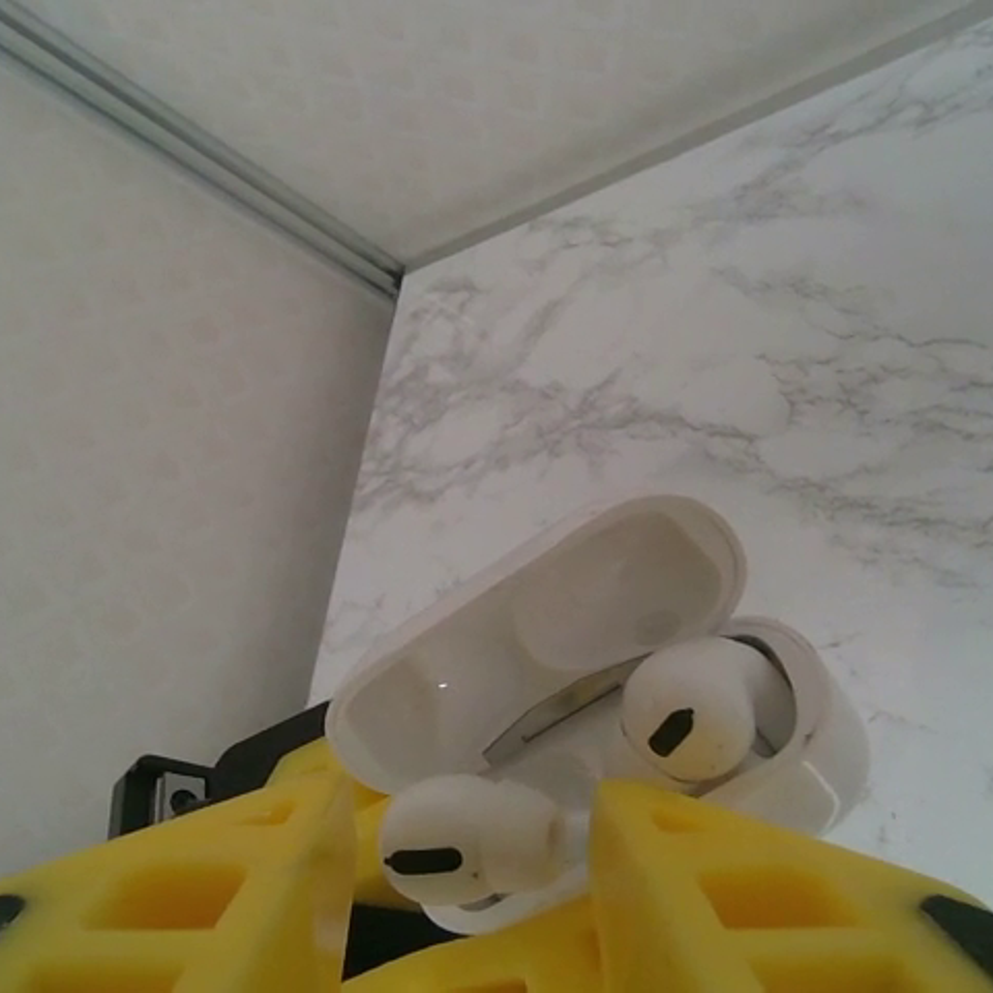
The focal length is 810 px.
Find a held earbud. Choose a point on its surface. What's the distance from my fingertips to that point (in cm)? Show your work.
Where the fingertips would meet: pixel (481, 803), depth ≈ 9.4 cm
Held earbud: pixel (470, 847), depth ≈ 9.4 cm
Ahead = object depth - fingertip depth = 9.4 - 9.4 = 0.0 cm
Right of the fingertips ≈ -0.1 cm
Down from the fingertips ≈ 0.5 cm
Straight-line distance = sqrt(ahead^2 + right^2 + down^2) = sqrt(0.0^2 + (-0.1)^2 + 0.5^2) = 0.5 cm
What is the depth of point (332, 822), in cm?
8.4
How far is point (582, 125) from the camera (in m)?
0.632
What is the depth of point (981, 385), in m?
0.392
